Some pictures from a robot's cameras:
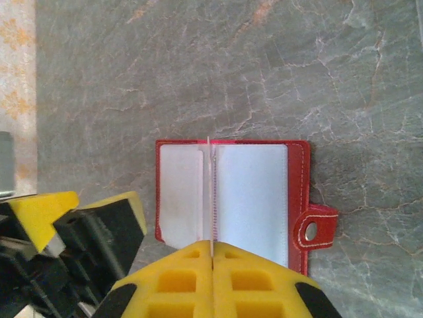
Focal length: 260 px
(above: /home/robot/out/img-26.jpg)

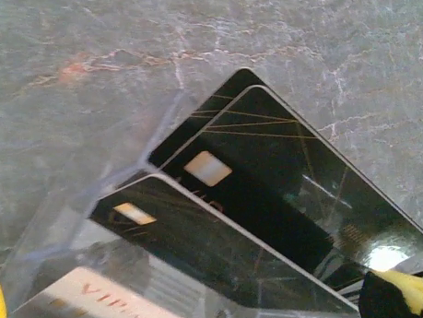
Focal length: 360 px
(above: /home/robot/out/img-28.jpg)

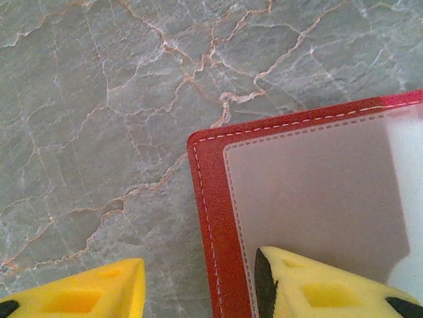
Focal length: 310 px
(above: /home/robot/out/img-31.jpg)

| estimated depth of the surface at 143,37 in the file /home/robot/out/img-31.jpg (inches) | 4 |
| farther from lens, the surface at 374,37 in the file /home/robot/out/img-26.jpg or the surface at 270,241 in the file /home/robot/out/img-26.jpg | surface at 270,241 in the file /home/robot/out/img-26.jpg |
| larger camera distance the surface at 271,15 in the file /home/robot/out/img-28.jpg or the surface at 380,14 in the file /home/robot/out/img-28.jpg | surface at 380,14 in the file /home/robot/out/img-28.jpg |
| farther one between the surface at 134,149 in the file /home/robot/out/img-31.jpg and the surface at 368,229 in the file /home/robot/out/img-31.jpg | surface at 134,149 in the file /home/robot/out/img-31.jpg |
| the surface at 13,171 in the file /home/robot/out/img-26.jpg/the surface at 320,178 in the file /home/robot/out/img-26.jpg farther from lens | surface at 13,171 in the file /home/robot/out/img-26.jpg |
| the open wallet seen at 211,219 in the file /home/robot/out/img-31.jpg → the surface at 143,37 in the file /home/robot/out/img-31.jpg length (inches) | 3 |
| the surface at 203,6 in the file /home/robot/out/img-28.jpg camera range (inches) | 9 |
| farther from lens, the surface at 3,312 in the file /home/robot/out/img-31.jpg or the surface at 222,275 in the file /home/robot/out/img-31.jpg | surface at 222,275 in the file /home/robot/out/img-31.jpg |
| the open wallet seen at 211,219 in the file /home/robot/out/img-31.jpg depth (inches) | 4 |
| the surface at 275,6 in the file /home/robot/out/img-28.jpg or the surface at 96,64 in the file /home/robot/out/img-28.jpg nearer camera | surface at 96,64 in the file /home/robot/out/img-28.jpg |
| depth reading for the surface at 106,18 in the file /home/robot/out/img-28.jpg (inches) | 7 |
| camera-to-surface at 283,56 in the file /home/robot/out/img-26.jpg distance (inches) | 7 |
